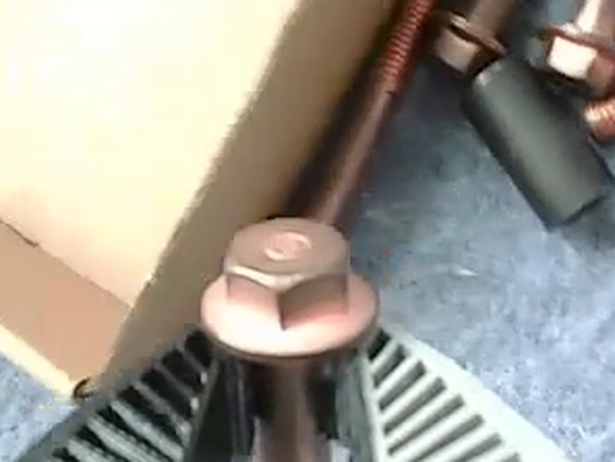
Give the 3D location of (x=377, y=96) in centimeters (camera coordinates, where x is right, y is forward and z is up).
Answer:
(1.6, 21.0, 3.1)

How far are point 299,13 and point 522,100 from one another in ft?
0.172

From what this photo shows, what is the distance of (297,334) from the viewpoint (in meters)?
0.118

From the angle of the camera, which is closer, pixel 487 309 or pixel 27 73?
pixel 487 309

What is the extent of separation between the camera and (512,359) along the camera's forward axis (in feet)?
0.684

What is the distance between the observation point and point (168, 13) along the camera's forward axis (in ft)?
0.763

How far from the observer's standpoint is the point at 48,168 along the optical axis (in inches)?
9.57

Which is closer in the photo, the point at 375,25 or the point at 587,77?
the point at 587,77

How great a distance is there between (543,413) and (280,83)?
92mm

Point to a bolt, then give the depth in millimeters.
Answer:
[290,297], 117 millimeters

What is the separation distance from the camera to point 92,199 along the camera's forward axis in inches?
9.42

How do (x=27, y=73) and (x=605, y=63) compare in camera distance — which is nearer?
(x=605, y=63)

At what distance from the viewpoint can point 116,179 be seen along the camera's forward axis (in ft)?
0.778

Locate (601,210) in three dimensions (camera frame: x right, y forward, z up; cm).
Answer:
(6.4, 20.3, 0.5)

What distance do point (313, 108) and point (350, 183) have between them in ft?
0.066

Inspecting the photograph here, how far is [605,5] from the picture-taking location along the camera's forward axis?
19.1 centimetres

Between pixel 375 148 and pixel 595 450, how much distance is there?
0.267ft

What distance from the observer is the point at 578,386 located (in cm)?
20.4
